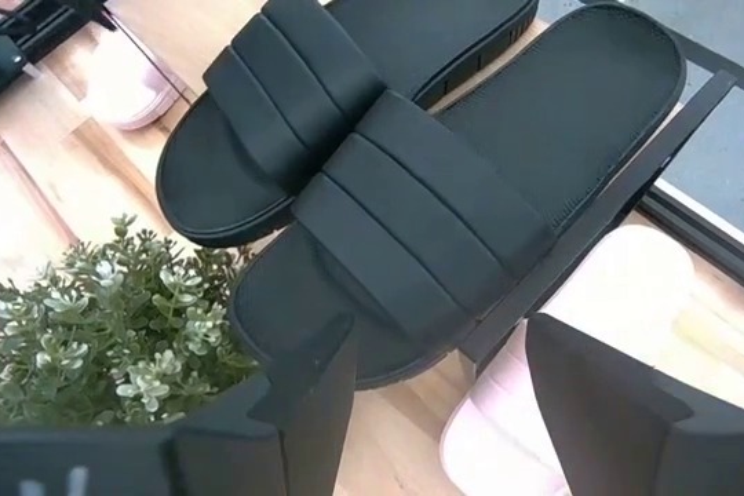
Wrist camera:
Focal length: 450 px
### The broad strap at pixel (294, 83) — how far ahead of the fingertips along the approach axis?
15.0 cm in the pointing direction.

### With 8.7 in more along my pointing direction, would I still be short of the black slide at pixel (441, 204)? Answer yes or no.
no

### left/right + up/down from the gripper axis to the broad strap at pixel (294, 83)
Shift 6.8 cm to the left and 5.6 cm up.

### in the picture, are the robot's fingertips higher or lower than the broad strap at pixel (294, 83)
The robot's fingertips are lower in the picture.

